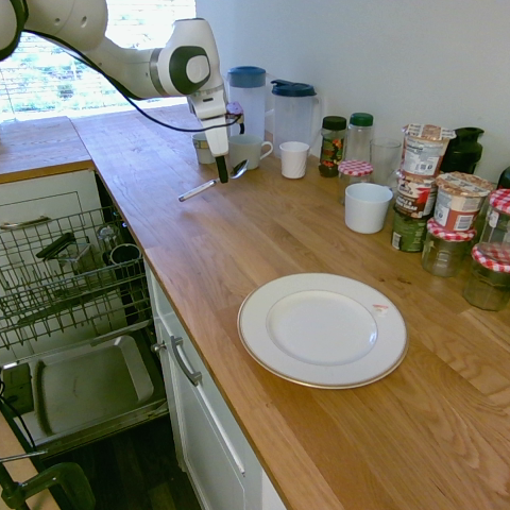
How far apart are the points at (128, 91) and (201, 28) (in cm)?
18.8
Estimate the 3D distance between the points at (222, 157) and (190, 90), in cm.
20.0
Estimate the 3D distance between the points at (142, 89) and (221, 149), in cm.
18.8
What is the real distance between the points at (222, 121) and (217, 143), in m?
0.05
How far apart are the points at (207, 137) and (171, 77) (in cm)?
13.8
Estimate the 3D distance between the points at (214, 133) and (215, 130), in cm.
0.7
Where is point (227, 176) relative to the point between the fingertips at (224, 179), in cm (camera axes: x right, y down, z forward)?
0.9, -0.3, -1.1
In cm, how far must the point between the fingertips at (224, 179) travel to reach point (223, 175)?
1.7
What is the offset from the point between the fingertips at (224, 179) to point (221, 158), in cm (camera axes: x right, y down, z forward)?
-0.4, -3.8, -4.8
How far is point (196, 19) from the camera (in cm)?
77.5
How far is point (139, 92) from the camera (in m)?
0.80
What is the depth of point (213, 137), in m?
0.84
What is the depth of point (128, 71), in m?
0.78
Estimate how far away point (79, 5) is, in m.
0.54
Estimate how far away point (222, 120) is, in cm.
83.2
